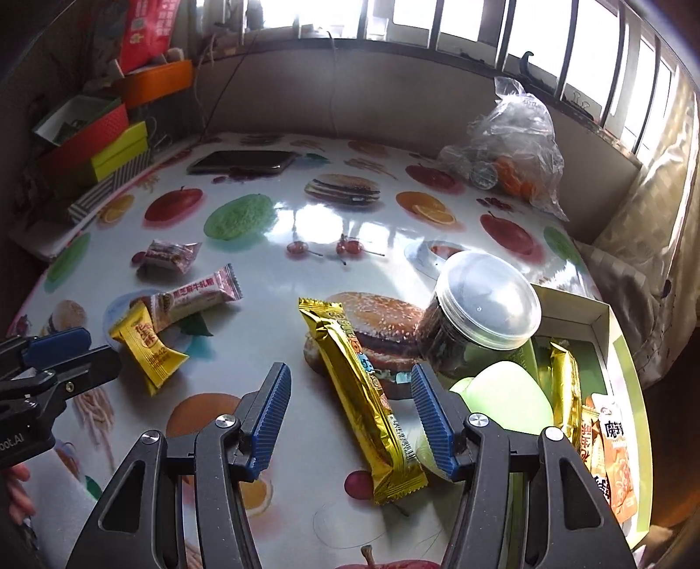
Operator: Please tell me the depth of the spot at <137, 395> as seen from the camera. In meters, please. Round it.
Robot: It's 0.14m away.
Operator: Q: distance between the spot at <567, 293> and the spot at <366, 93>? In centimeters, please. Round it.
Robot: Best guess: 49cm.
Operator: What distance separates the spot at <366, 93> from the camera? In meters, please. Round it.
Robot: The camera is 0.42m from the spot at <366, 93>.
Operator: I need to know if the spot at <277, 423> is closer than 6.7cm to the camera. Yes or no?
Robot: no
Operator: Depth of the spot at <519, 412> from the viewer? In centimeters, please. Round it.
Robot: Depth: 9cm.
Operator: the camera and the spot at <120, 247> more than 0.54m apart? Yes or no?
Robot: no
